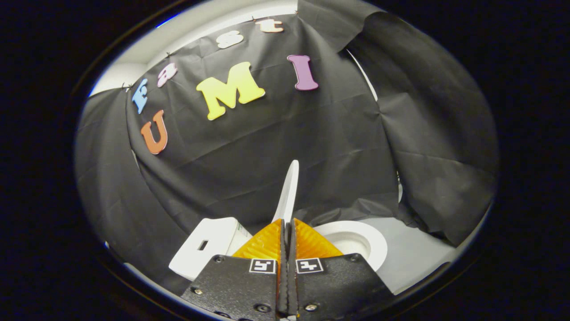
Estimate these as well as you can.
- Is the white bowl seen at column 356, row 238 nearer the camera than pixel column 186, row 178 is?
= yep
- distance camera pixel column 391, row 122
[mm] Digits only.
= 675
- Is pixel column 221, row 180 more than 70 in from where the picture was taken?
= nope
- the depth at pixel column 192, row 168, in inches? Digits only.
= 34.6
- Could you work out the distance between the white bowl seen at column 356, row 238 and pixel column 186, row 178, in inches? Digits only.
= 45.6
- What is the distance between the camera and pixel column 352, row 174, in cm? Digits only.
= 94.8
